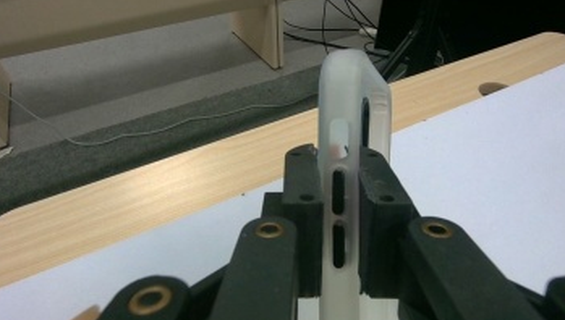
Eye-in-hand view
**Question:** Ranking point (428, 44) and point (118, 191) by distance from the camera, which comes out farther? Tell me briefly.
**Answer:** Point (428, 44), by depth.

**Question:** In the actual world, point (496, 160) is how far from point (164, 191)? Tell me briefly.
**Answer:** Just about 0.307 meters.

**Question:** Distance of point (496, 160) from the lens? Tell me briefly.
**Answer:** Estimated at 0.312 meters.

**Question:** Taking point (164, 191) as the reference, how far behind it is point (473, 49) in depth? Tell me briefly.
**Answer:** Around 0.943 meters, I think.

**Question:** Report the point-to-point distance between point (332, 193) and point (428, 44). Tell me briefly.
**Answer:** Estimated: 1.466 meters.

